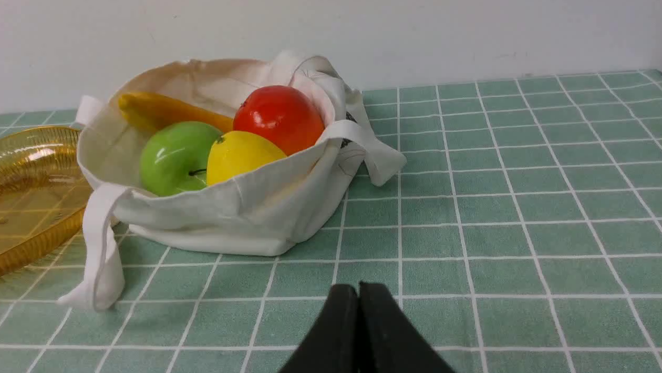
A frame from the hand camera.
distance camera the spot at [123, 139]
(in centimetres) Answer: Maybe 36.8 cm.
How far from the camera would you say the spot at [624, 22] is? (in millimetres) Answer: 509 mm from the camera.
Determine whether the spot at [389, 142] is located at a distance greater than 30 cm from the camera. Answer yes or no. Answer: Yes
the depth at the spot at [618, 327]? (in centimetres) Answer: The depth is 27.2 cm.
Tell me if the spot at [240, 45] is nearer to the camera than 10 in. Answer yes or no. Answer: No
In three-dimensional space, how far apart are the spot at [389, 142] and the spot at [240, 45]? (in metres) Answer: Looks like 0.220 m.
